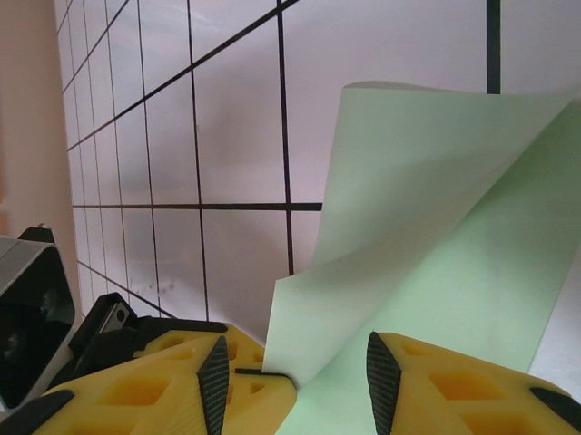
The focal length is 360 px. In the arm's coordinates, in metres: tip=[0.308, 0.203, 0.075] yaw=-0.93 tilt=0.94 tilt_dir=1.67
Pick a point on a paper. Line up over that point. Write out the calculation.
Paper: pixel (468, 285)
Spot straight below the gripper: (425, 307)
Error right in the image ≈ 0.016 m
Error up in the image ≈ 0.011 m
Image right, in the arm's axes = (cos(yaw), sin(yaw)) = (cos(-0.93), sin(-0.93)) = (0.598, -0.802)
Image up, in the arm's axes = (-sin(yaw), cos(yaw)) = (0.802, 0.598)
Move = error right × image right + error up × image up = 0.016 × (0.598, -0.802) + 0.011 × (0.802, 0.598) = (0.018, -0.006) m
Target = tip + move = (0.308, 0.203) + (0.018, -0.006) = (0.326, 0.197) m
Length of the move = √(0.018² + (-0.006)²) = 0.019 m
Lined up before the move (within 0.02 m)? 0.019 < 0.02, so yes
